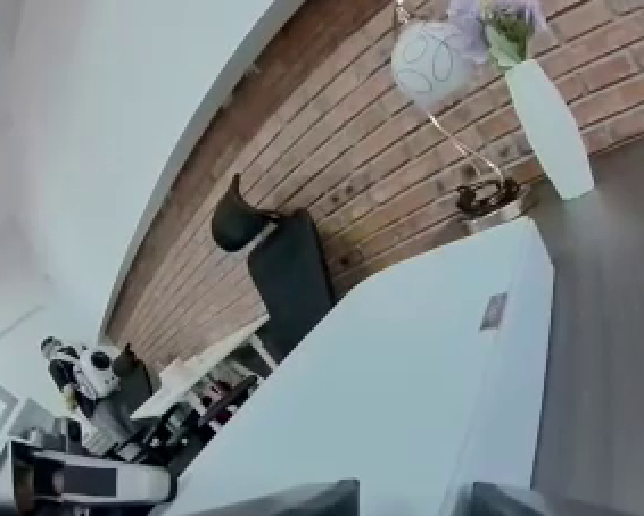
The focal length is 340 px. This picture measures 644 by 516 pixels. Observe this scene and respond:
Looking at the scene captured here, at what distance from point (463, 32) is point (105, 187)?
178.6 cm

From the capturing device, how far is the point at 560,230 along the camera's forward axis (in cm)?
36.2

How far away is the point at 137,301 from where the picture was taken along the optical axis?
100.24 inches

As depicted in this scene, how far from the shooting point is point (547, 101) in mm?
407

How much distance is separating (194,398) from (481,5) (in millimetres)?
1381

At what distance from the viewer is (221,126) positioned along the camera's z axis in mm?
1234

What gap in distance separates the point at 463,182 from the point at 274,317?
0.831 m

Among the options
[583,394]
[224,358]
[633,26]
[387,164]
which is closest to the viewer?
[583,394]

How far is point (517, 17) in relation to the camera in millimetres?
378

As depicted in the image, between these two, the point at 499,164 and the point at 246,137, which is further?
the point at 246,137

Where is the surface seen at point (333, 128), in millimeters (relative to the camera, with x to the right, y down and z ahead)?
(23, -368, 979)

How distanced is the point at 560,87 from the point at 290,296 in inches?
37.75

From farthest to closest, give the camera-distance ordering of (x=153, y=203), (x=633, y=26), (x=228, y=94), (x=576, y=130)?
(x=153, y=203), (x=228, y=94), (x=633, y=26), (x=576, y=130)

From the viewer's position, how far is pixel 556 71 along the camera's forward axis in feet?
1.913

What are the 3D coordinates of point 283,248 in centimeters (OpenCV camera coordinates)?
(-12.3, -3.0, 111.8)

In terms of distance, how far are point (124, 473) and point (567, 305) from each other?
1.131 feet

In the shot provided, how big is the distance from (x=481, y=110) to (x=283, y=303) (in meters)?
0.857

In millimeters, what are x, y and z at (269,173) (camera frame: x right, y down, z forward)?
(-181, -286, 1204)

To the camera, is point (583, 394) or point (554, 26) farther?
point (554, 26)

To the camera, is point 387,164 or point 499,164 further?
point 387,164

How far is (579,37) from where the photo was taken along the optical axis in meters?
0.528

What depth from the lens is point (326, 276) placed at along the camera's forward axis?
0.968 m

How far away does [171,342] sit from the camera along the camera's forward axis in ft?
8.312
